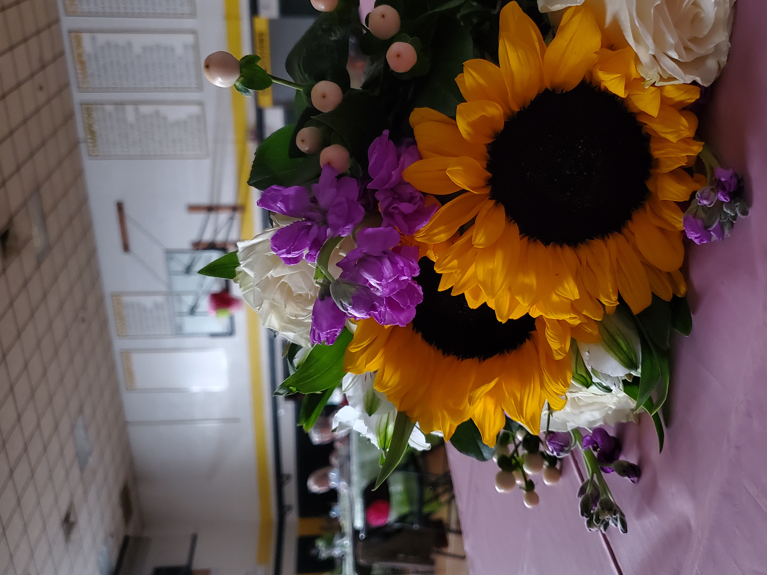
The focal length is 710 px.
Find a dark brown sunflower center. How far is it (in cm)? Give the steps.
Pixel: (570, 166)
Edge pixels: (499, 202), (639, 129)
Size in pixels = √((639 - 499)² + (202 - 129)²) = 158 px
Actual size ≈ 6.3 cm
Depth = focal length · actual size / size in pixels = 710 · 6.3 / 158 = 28.3 cm
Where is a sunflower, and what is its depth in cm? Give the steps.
Pixel: (558, 179)
Edge pixels: (561, 351), (566, 11)
Size in pixels = √((566 - 561)² + (351 - 11)²) = 340 px
Actual size ≈ 13.3 cm
Depth = focal length · actual size / size in pixels = 710 · 13.3 / 340 = 27.8 cm
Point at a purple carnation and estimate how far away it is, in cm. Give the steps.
Pixel: (313, 214)
Edge pixels: (272, 241), (357, 185)
Size in pixels = √((357 - 272)² + (241 - 185)²) = 102 px
Actual size ≈ 3.7 cm
Depth = focal length · actual size / size in pixels = 710 · 3.7 / 102 = 25.8 cm
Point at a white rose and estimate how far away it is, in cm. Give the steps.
Pixel: (280, 285)
Edge pixels: (252, 239), (310, 346)
Size in pixels = √((310 - 252)² + (346 - 239)²) = 122 px
Actual size ≈ 5.2 cm
Depth = focal length · actual size / size in pixels = 710 · 5.2 / 122 = 30.3 cm
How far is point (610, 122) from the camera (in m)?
0.275
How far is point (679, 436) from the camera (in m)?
0.317
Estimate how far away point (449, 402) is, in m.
0.307
